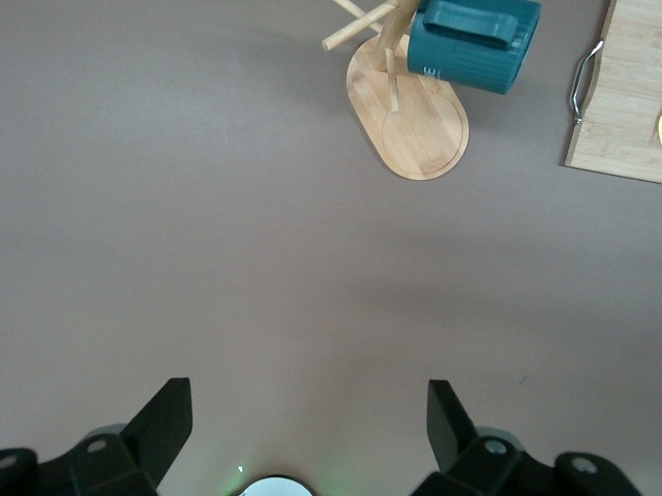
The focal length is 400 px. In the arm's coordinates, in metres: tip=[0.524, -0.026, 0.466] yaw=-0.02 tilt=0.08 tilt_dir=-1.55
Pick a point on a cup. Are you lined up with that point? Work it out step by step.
Cup: at (470, 42)
Going straight down, the gripper lands at: (326, 242)
Gap right in the picture: about 0.129 m
Gap up in the picture: about 0.206 m
Picture right, in the arm's axes = (cos(yaw), sin(yaw)) = (cos(-0.02), sin(-0.02)) = (1.000, -0.020)
Picture up, in the arm's axes = (-sin(yaw), cos(yaw)) = (0.020, 1.000)
Move = gap right * picture right + gap up * picture up = 0.129 * (1.000, -0.020) + 0.206 * (0.020, 1.000) = (0.133, 0.203) m
New position = tip + move = (0.524, -0.026) + (0.133, 0.203) = (0.657, 0.177) m
Distance to move = sqrt(0.133^2 + 0.203^2) = 0.243 m
Lined up (within 0.02 m)? 0.243 >= 0.02, so no
